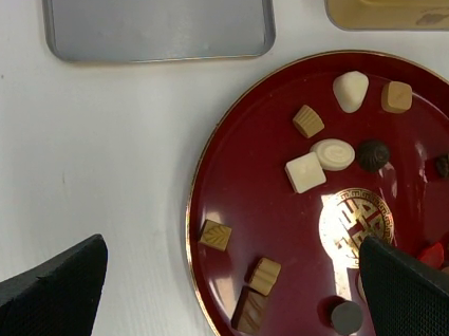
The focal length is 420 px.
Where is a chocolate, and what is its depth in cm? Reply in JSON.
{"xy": [373, 155], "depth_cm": 35.9}
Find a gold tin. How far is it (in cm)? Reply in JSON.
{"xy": [421, 0], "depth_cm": 33.3}
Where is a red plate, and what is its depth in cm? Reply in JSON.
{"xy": [242, 190], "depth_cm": 34.6}
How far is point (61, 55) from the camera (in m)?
0.328
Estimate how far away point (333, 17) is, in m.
0.368
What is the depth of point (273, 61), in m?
0.362
